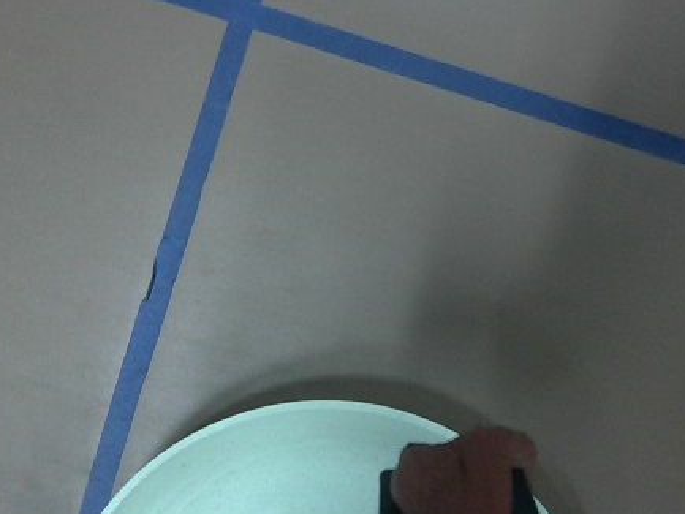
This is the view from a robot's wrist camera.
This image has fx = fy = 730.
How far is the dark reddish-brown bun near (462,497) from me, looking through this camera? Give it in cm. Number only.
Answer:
14.0
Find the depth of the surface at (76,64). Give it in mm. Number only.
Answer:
291
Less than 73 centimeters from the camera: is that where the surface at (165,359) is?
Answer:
Yes.
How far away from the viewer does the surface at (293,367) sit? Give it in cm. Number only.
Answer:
29.1
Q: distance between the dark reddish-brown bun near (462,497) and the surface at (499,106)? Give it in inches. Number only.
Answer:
7.0
